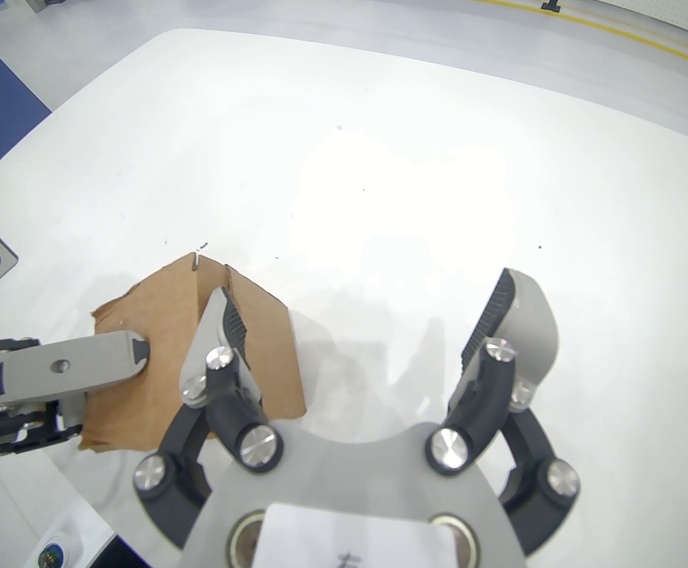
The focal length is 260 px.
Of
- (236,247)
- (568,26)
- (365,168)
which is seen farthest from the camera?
(568,26)

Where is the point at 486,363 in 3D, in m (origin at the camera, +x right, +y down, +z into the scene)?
(0.042, 0.023, 0.075)

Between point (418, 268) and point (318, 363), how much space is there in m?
0.113

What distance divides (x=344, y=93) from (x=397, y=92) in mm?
70

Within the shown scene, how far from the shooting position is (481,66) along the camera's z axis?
56.17 inches

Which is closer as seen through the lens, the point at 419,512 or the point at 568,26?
the point at 419,512

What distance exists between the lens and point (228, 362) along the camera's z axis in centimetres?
8.3

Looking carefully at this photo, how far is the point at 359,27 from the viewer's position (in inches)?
69.39

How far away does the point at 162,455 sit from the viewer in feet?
0.219

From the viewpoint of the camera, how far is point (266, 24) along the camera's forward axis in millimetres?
1933

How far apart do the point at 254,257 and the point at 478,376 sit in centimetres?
21.3

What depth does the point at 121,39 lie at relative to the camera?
2184 millimetres

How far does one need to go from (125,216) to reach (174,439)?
0.308 meters

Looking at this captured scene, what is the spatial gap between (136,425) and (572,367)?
0.265 metres

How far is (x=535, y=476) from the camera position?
0.211ft

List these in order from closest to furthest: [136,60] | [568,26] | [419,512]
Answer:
[419,512] → [136,60] → [568,26]

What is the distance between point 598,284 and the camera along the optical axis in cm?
20.2

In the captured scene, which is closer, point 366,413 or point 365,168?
point 366,413

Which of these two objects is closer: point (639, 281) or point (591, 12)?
point (639, 281)

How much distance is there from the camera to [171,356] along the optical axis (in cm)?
11.9

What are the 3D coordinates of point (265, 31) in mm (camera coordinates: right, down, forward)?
(-609, -1981, 1870)

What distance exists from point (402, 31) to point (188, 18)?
2079mm

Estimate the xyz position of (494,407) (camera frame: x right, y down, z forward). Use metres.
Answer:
(0.038, 0.031, 0.065)
